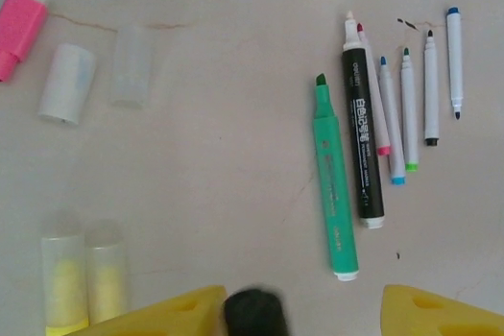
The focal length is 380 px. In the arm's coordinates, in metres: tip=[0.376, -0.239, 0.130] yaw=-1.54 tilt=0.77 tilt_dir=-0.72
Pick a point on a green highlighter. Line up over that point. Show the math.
Green highlighter: at (333, 183)
Going straight down, the gripper lands at: (181, 252)
Error right in the image ≈ 0.084 m
Error up in the image ≈ 0.034 m
Image right, in the arm's axes = (cos(yaw), sin(yaw)) = (cos(-1.54), sin(-1.54)) = (0.031, -1.000)
Image up, in the arm's axes = (-sin(yaw), cos(yaw)) = (1.000, 0.031)
Move = error right * image right + error up * image up = 0.084 * (0.031, -1.000) + 0.034 * (1.000, 0.031) = (0.037, -0.083) m
Goal = tip + move = (0.376, -0.239) + (0.037, -0.083) = (0.413, -0.322) m
Distance to move = sqrt(0.037^2 + (-0.083)^2) = 0.091 m
Already lined up (within 0.02 m)? 0.091 >= 0.02, so no
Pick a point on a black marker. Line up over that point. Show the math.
Black marker: at (354, 56)
Going straight down, the gripper lands at: (181, 252)
Error right in the image ≈ 0.100 m
Error up in the image ≈ 0.114 m
Image right, in the arm's axes = (cos(yaw), sin(yaw)) = (cos(-1.54), sin(-1.54)) = (0.031, -1.000)
Image up, in the arm's axes = (-sin(yaw), cos(yaw)) = (1.000, 0.031)
Move = error right * image right + error up * image up = 0.100 * (0.031, -1.000) + 0.114 * (1.000, 0.031) = (0.117, -0.096) m
Goal = tip + move = (0.376, -0.239) + (0.117, -0.096) = (0.493, -0.335) m
Distance to move = sqrt(0.117^2 + (-0.096)^2) = 0.151 m
Already lined up (within 0.02 m)? 0.151 >= 0.02, so no
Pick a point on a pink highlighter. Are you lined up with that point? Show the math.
Pink highlighter: at (22, 15)
Going straight down, the gripper lands at: (181, 252)
Error right in the image ≈ -0.068 m
Error up in the image ≈ 0.099 m
Image right, in the arm's axes = (cos(yaw), sin(yaw)) = (cos(-1.54), sin(-1.54)) = (0.031, -1.000)
Image up, in the arm's axes = (-sin(yaw), cos(yaw)) = (1.000, 0.031)
Move = error right * image right + error up * image up = -0.068 * (0.031, -1.000) + 0.099 * (1.000, 0.031) = (0.097, 0.071) m
Goal = tip + move = (0.376, -0.239) + (0.097, 0.071) = (0.473, -0.168) m
Distance to move = sqrt(0.097^2 + 0.071^2) = 0.120 m
Lined up (within 0.02 m)? 0.120 >= 0.02, so no
